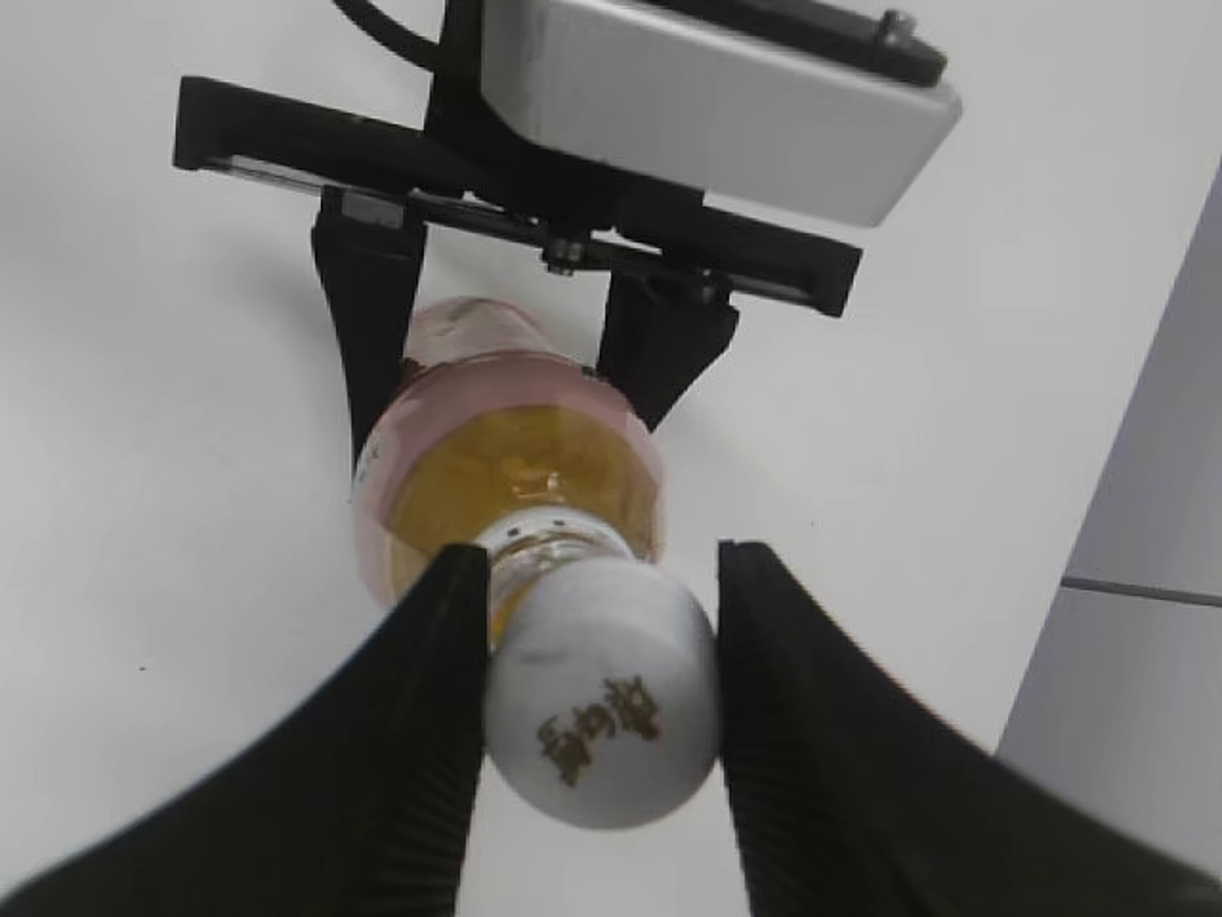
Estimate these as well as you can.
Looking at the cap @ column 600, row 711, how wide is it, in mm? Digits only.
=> 27
